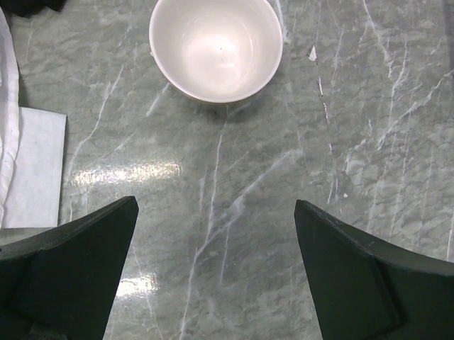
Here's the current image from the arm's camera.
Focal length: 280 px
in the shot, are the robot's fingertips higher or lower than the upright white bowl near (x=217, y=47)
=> Lower
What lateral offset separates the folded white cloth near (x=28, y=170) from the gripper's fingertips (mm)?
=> Left: 174 mm
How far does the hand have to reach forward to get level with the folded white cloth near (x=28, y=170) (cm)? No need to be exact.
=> Roughly 8 cm
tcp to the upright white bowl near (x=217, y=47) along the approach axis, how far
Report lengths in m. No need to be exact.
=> Roughly 0.20 m
